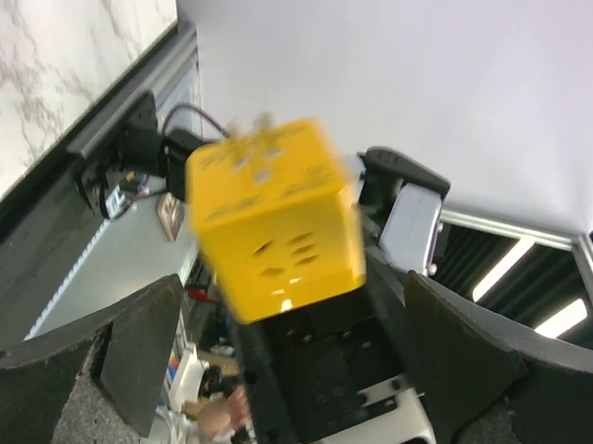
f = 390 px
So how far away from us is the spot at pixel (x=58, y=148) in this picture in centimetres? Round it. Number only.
42
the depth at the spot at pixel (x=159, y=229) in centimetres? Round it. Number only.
74
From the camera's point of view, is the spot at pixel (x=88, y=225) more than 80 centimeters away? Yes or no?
No
